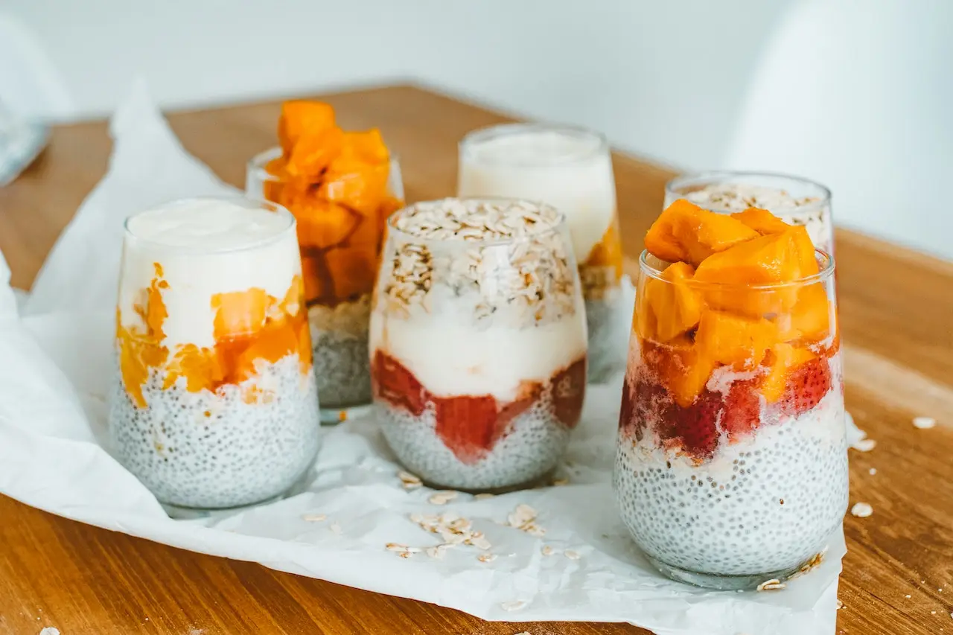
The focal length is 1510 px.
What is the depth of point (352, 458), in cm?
62.1
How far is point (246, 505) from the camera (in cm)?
58.4
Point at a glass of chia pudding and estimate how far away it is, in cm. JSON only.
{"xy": [731, 400], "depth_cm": 49.6}
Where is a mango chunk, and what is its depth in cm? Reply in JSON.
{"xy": [693, 234], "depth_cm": 49.9}
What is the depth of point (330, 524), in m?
0.567
